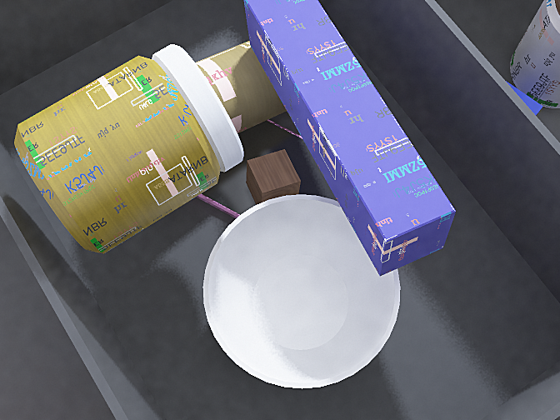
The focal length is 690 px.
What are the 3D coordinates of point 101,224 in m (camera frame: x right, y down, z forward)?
(-0.087, 0.007, 0.334)

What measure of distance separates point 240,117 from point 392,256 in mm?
148

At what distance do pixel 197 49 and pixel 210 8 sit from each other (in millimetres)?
37

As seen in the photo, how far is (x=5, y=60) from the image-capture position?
0.474 metres

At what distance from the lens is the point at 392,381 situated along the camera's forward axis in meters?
0.431

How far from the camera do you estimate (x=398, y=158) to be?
0.348m

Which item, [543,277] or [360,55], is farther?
[360,55]

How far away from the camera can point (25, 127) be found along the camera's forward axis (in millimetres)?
335

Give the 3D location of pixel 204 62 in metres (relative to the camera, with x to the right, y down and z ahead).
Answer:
(-0.048, -0.094, 0.438)

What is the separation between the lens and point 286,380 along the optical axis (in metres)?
0.393

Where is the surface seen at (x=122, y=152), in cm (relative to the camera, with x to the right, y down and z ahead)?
(-7.5, -2.7, 32.6)

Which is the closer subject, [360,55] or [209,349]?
[209,349]

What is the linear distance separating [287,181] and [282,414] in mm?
146

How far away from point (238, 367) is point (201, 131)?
169 mm

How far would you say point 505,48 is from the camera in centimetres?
51.2

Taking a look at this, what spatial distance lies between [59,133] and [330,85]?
14.3cm

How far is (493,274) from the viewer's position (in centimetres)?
45.3

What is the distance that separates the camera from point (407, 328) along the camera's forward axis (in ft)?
1.450

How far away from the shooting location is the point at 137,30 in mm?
517

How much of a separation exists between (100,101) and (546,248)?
277 millimetres
